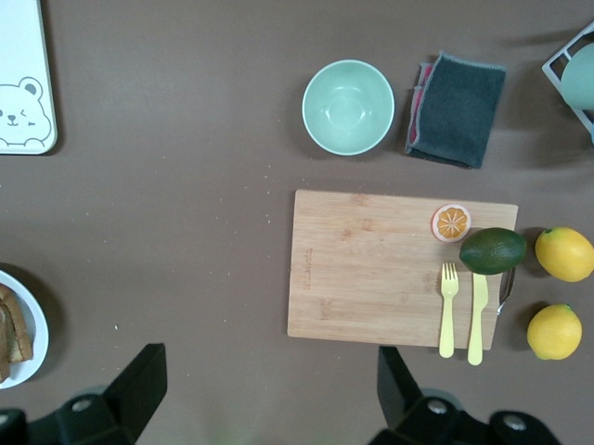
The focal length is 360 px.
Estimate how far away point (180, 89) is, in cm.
52.3
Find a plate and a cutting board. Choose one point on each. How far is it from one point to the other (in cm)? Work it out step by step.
Plate: at (21, 371), depth ≈ 59.4 cm
Cutting board: at (368, 257), depth ≈ 54.8 cm
Gap in the image plane ≈ 60.1 cm
Depth gap = 59.4 - 54.8 = 4.6 cm
Total distance = sqrt(gap in the image plane^2 + depth gap^2) = sqrt(60.1^2 + 4.6^2) = 60.3 cm
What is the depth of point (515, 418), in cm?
9.6
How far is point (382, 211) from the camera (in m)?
0.533
